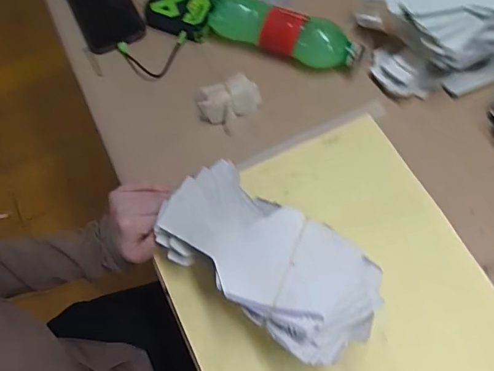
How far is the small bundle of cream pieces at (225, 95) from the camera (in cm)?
55.6
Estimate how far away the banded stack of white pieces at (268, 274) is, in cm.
41.9
